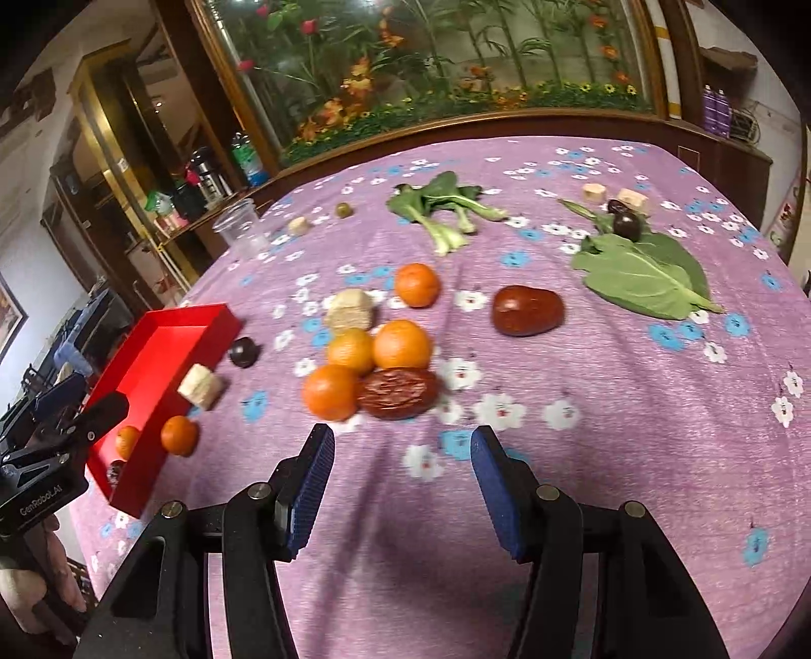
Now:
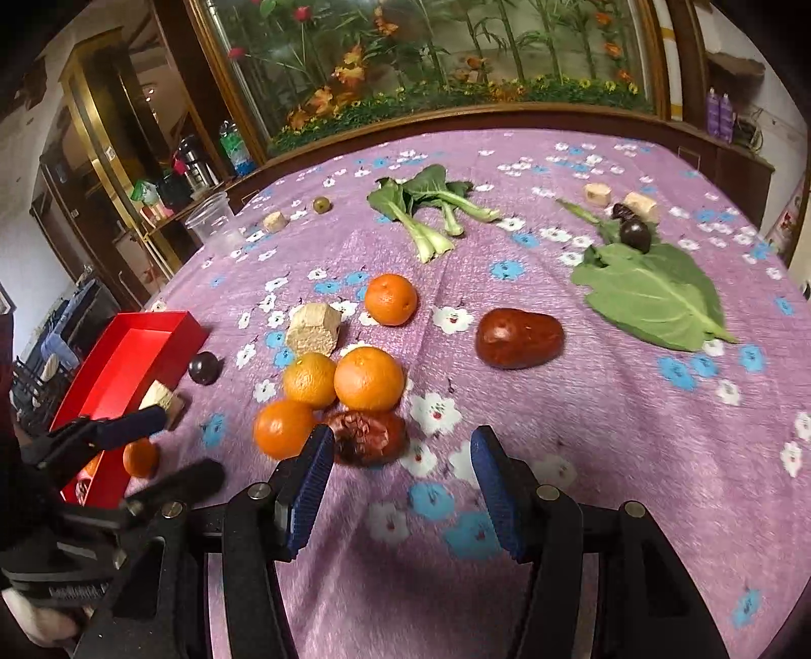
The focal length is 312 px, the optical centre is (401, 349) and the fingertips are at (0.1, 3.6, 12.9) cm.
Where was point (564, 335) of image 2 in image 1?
[564, 308]
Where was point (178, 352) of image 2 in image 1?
[213, 343]
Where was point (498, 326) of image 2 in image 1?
[509, 298]
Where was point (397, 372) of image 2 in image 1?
[426, 340]
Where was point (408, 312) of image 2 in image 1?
[431, 294]
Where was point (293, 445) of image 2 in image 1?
[338, 401]
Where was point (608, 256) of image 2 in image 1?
[602, 244]
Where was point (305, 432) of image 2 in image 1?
[349, 390]
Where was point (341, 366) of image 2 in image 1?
[379, 337]
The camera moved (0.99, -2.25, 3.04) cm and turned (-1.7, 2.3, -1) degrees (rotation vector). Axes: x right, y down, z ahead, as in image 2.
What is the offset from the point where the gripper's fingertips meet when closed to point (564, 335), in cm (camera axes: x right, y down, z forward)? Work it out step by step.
Same point in image 1: (564, 308)
Lens distortion: too large to triangulate
Depth by eye ≈ 14.6 cm
Right of the camera ≈ 8.5 cm
Down from the camera ≈ -0.7 cm
Offset = (right, down, depth) − fingertips = (8.5, -0.7, 14.6) − (0.1, 3.6, 12.9) = (8.4, -4.3, 1.7) cm
Between the fingers? no
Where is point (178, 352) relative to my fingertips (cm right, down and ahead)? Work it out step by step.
Same point in image 1: (213, 343)
Lens distortion: too large to triangulate
Depth by eye ≈ 23.3 cm
Right of the camera ≈ -20.5 cm
Down from the camera ≈ 0.3 cm
Offset = (right, down, depth) − fingertips = (-20.5, 0.3, 23.3) − (0.1, 3.6, 12.9) = (-20.6, -3.3, 10.4) cm
Between the fingers? no
